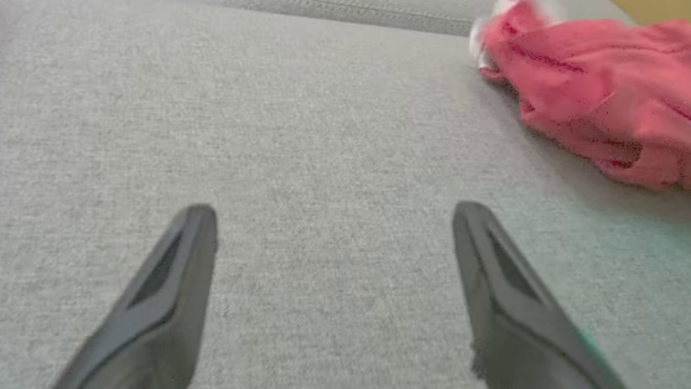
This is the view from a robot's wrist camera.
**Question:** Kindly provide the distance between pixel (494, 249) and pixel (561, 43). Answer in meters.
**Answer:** I get 0.24 meters.

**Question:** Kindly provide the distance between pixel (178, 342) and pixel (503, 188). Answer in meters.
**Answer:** I get 0.21 meters.

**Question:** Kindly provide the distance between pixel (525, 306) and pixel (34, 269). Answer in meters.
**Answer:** I get 0.15 meters.

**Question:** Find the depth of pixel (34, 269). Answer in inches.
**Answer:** Roughly 7 inches.

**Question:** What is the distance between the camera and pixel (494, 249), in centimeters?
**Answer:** Somewhere near 10 centimeters.

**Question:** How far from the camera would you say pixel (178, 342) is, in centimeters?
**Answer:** 8 centimeters, roughly.

